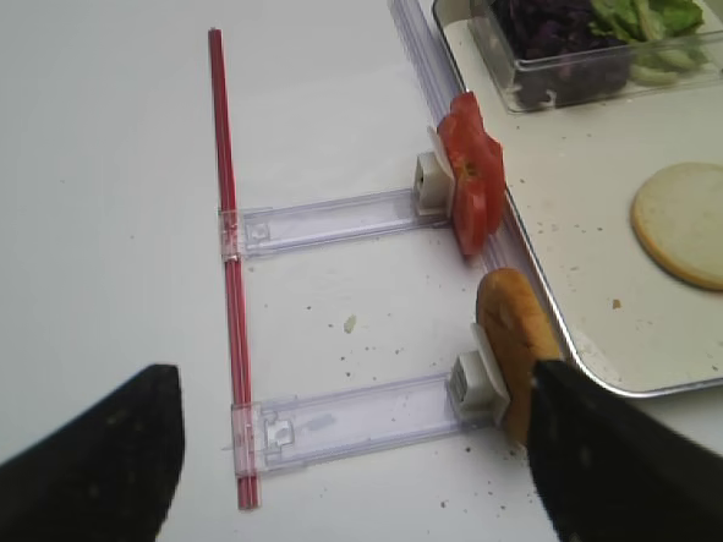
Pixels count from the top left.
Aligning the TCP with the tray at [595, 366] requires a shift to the right.
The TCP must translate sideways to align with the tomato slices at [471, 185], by 72 mm right.
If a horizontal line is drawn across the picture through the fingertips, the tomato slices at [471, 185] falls above it.
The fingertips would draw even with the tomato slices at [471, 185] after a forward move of 243 mm.
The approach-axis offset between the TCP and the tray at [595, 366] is 195 mm.
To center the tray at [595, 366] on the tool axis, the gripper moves 140 mm right and 109 mm down.
